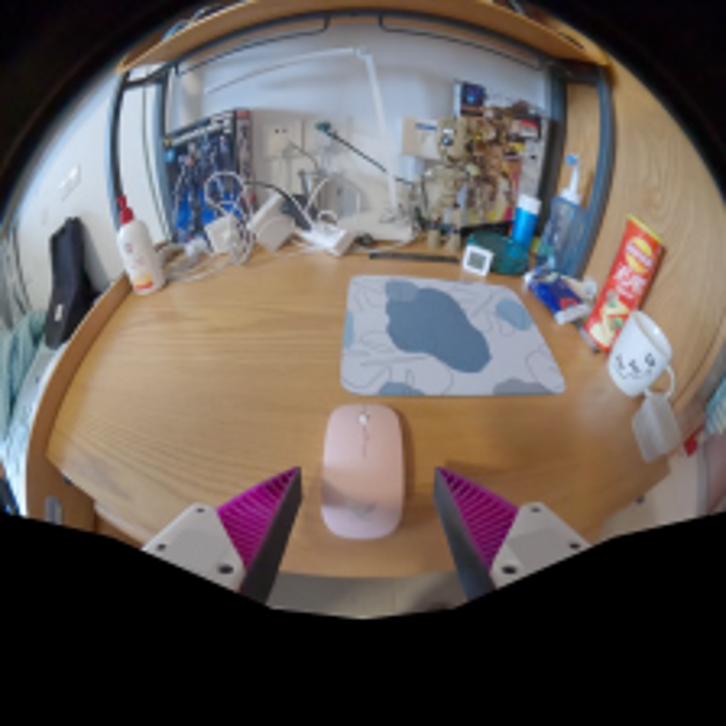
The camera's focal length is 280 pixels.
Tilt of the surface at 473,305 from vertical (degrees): 90
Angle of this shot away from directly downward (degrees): 42
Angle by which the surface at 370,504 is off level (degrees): 10
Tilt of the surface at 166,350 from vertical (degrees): 90
